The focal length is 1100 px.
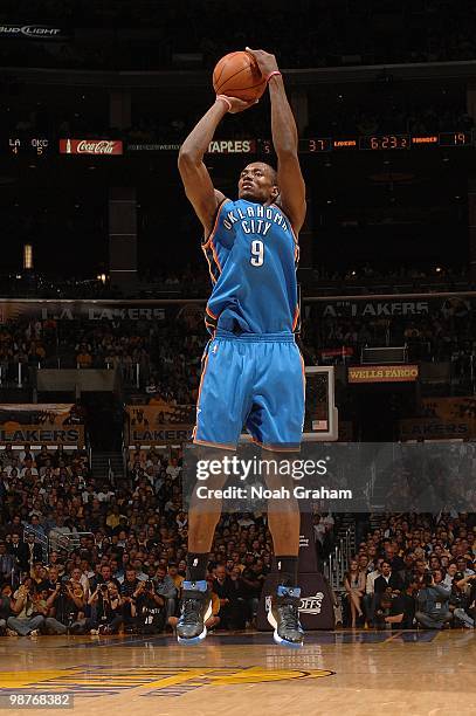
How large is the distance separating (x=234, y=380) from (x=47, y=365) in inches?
811

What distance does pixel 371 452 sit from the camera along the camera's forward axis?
22406 millimetres

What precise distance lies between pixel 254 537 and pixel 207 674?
949 centimetres

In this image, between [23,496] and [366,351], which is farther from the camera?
[366,351]

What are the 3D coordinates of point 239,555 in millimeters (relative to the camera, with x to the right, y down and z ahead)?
(18, 2970, 16625)

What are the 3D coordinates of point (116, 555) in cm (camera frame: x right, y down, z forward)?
(-188, 305, 1709)

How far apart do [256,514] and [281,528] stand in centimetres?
1391

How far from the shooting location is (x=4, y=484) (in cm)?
2016

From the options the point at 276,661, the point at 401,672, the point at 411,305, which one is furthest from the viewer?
the point at 411,305

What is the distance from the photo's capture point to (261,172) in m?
5.83

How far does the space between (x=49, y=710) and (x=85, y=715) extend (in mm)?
172

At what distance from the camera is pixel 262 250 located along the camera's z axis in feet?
18.3

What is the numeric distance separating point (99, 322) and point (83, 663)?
1893 cm

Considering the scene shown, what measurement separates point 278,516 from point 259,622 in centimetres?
1001

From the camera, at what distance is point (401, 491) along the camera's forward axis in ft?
66.0

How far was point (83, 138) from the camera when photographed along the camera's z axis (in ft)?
96.9

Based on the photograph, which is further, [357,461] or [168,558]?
[357,461]

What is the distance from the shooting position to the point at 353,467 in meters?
21.6

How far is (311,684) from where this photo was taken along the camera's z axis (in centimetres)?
697

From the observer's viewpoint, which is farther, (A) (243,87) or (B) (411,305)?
(B) (411,305)

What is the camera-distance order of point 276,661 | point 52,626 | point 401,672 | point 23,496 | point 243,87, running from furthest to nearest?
point 23,496 → point 52,626 → point 276,661 → point 401,672 → point 243,87

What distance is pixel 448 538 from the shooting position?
17344 millimetres

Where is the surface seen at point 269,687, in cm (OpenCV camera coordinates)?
(20, 205, 688)
